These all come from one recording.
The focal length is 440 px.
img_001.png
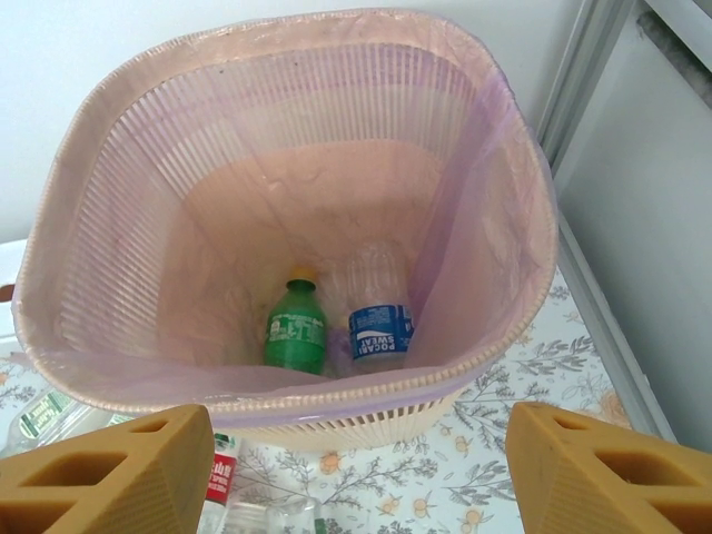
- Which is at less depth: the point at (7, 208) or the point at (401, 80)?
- The point at (401, 80)
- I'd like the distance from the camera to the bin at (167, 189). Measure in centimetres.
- ~32.6 centimetres
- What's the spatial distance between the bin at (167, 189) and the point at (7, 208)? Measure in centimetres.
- ~40.2 centimetres
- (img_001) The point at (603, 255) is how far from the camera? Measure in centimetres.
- ~62.9 centimetres
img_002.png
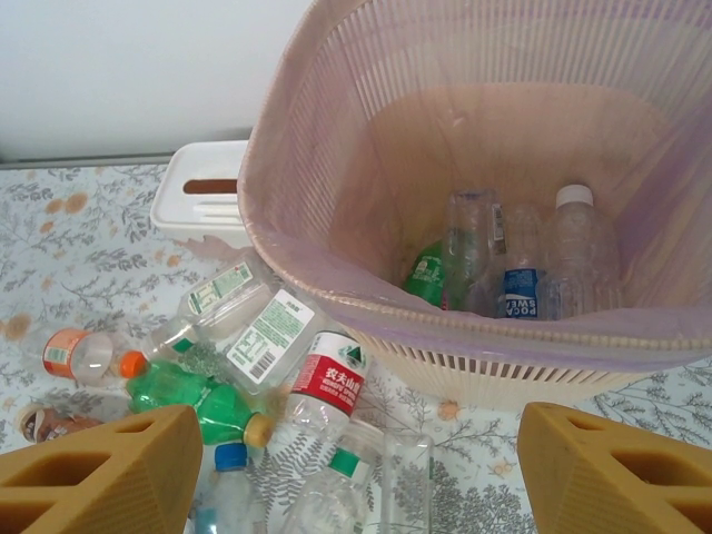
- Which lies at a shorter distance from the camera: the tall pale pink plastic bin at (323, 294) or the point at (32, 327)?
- The tall pale pink plastic bin at (323, 294)
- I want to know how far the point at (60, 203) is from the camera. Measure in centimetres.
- ~69.1 centimetres
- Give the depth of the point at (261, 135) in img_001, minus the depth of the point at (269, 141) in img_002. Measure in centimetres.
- 11.6 centimetres
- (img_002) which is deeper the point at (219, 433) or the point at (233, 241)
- The point at (233, 241)
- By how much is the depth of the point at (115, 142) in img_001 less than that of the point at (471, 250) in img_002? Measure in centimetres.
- 10.3 centimetres
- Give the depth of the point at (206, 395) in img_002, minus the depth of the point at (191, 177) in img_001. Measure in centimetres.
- 8.8 centimetres
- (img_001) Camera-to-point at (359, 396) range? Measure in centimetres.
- ~16.3 centimetres
